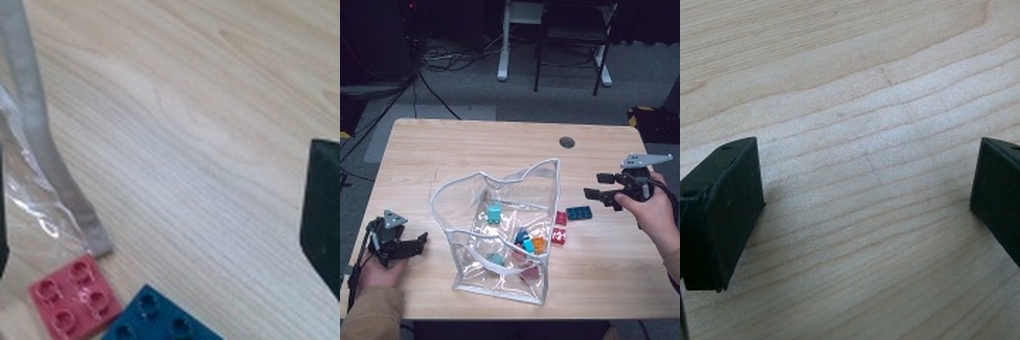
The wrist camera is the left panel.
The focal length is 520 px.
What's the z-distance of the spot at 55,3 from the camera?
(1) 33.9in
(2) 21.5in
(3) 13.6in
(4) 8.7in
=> (3)
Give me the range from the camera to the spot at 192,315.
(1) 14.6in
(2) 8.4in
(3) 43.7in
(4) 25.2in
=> (2)
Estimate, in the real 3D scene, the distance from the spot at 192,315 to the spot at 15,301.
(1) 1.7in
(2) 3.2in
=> (2)
